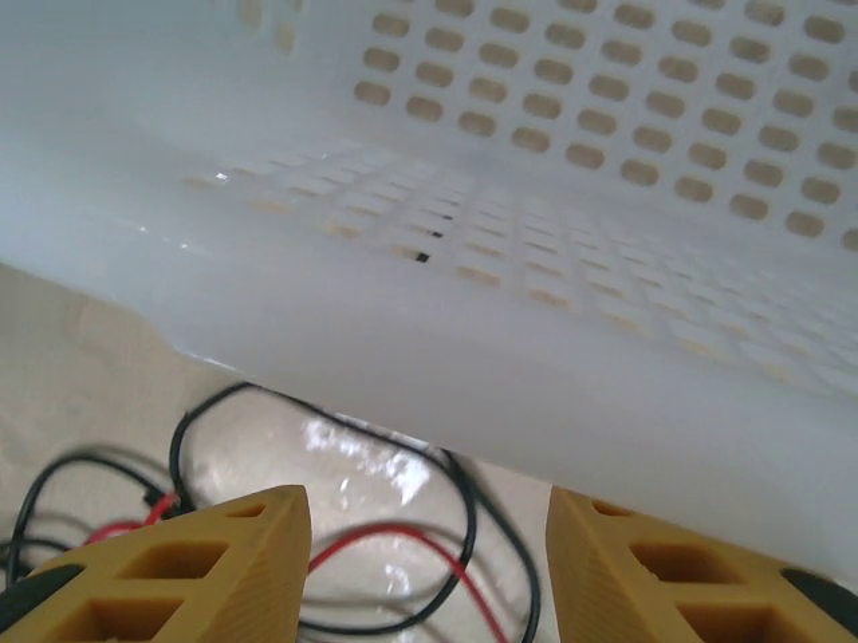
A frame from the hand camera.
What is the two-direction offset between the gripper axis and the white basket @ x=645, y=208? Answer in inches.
2.3 in to the right / 1.3 in up
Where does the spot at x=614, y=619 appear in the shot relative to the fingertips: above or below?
below
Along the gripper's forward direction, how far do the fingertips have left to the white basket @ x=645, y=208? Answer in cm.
7.7 cm
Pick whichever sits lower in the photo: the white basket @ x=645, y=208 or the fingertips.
the fingertips
